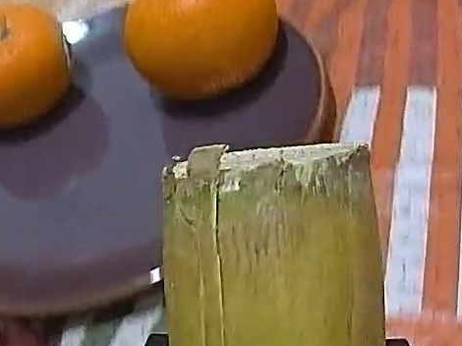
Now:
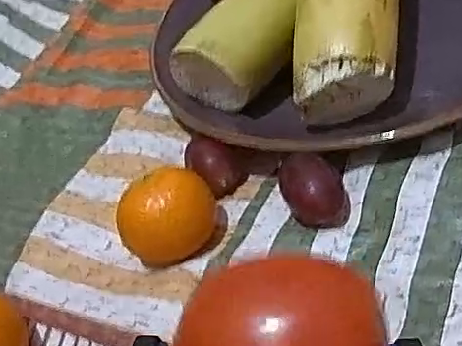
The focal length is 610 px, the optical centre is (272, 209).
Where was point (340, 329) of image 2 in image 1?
out of view
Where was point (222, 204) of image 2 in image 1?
out of view
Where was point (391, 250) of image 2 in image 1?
out of view
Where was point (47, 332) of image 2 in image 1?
out of view
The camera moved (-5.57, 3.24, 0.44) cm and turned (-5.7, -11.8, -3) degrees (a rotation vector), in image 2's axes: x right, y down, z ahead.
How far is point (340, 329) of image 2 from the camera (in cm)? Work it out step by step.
In image 1: out of view, so can't triangulate
Depth ≈ 11.6 cm
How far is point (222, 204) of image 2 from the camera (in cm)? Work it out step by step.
In image 1: out of view, so can't triangulate
Depth ≈ 21.6 cm
